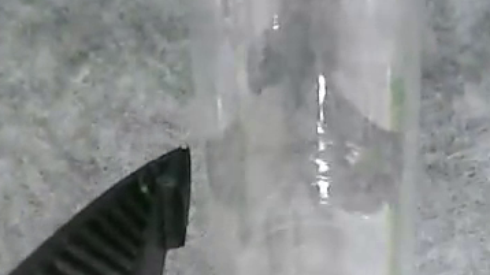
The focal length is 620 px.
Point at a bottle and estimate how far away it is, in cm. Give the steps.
Pixel: (305, 58)
Endpoints: (190, 38), (420, 38)
Apparent size = 420 - 190 = 230 px
Physical size: about 5.1 cm
Depth = focal length * physical size / apparent size = 620 * 5.1 / 230 = 13.7 cm
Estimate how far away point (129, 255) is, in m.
0.101
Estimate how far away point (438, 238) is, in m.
0.159
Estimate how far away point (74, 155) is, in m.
0.146
